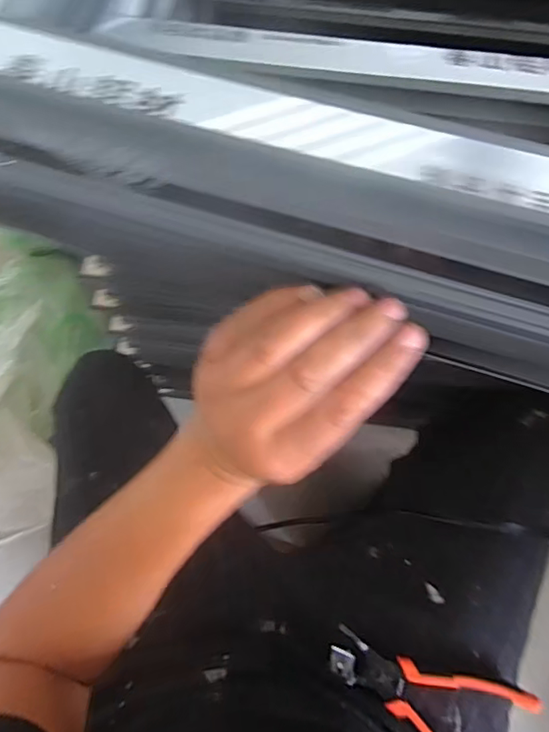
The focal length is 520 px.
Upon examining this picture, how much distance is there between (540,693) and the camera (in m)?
0.926

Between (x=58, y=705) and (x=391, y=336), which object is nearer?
(x=391, y=336)

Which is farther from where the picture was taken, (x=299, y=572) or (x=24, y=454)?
(x=24, y=454)

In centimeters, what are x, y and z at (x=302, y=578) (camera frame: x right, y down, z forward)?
(2.6, 20.7, 54.1)

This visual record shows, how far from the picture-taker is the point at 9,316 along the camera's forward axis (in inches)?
33.90

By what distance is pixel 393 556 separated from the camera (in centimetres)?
54.3

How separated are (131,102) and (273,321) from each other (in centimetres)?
10.5

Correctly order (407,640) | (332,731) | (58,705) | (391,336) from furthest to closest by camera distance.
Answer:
(407,640), (332,731), (58,705), (391,336)

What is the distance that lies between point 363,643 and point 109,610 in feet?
0.827

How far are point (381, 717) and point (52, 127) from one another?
50.2 centimetres

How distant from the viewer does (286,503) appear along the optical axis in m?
0.959

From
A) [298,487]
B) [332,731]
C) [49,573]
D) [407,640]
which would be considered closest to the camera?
[49,573]

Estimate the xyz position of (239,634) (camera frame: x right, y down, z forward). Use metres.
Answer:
(-0.033, 0.243, 0.501)

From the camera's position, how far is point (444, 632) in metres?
0.498

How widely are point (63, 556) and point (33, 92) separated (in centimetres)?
27.4

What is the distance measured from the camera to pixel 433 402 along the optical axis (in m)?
0.639

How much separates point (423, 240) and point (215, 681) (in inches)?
15.95

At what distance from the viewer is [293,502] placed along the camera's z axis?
958 mm

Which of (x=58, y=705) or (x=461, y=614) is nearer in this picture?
(x=58, y=705)

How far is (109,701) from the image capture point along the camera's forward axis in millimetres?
444

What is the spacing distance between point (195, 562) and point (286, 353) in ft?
1.195

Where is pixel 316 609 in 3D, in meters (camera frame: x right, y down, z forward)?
(0.039, 0.229, 0.524)

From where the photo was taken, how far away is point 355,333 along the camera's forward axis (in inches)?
9.07
